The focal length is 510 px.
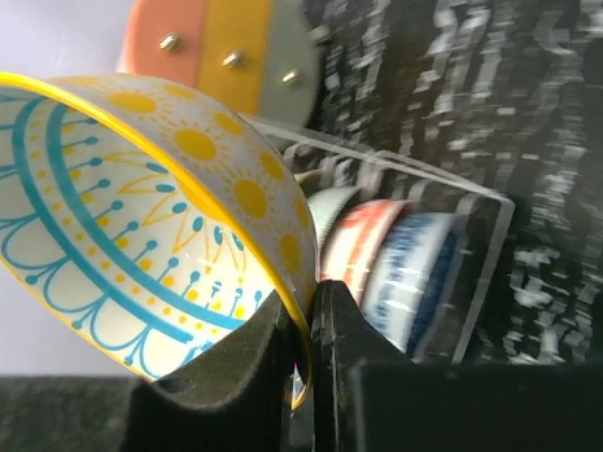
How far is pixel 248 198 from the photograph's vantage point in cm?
11.3

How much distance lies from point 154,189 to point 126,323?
50mm

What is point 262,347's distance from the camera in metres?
0.09

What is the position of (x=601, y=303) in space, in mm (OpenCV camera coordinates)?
(186, 48, 303)

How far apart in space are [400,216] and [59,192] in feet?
0.74

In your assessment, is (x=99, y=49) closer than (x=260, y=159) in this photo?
No

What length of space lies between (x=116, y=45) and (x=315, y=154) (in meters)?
0.34

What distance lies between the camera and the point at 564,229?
33.3 centimetres

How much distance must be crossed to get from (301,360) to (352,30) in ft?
1.95

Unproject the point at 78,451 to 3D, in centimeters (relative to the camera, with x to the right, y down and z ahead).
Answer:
(-1.3, 1.3, 3.1)

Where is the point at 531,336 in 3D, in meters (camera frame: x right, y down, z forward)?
(0.162, 0.078, 0.347)

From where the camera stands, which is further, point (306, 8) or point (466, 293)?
point (306, 8)

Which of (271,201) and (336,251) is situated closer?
(271,201)

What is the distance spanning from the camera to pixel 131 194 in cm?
18.8

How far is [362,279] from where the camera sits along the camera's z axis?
33.2 centimetres

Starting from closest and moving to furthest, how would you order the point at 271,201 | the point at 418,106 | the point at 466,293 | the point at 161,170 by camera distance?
the point at 271,201, the point at 161,170, the point at 466,293, the point at 418,106

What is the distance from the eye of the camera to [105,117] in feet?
0.33

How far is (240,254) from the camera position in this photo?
0.19 metres

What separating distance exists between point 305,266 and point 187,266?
0.264 ft

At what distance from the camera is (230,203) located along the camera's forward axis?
107 mm

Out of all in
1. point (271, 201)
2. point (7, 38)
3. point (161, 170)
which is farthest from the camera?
point (7, 38)

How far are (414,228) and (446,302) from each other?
0.12 meters

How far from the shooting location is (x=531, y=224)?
14.14 inches
